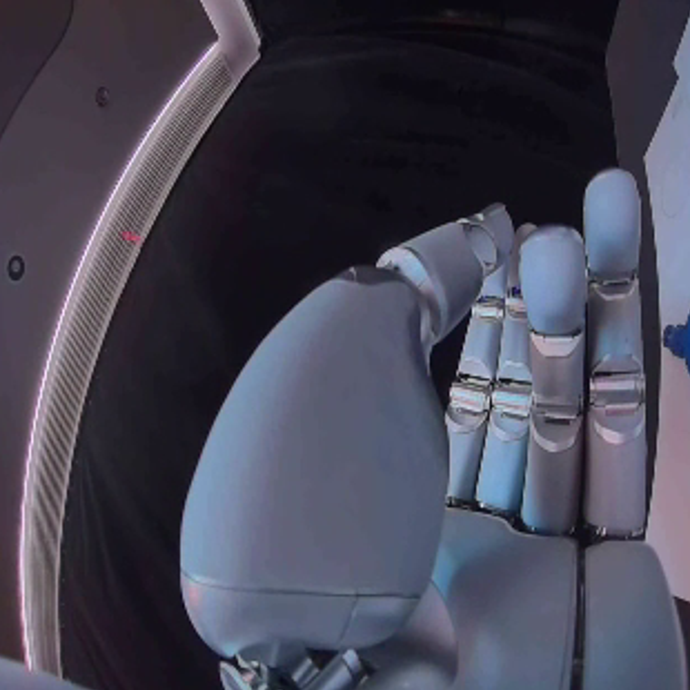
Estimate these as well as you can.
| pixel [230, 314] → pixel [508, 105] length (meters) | 0.986 |
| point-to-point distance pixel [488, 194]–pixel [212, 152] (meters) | 1.231 |
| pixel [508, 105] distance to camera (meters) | 0.703 |
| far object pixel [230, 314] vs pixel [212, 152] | pixel [212, 152] |
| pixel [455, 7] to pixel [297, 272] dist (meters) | 1.057 |
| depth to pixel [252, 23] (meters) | 1.414 |
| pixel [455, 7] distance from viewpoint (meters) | 0.854 |
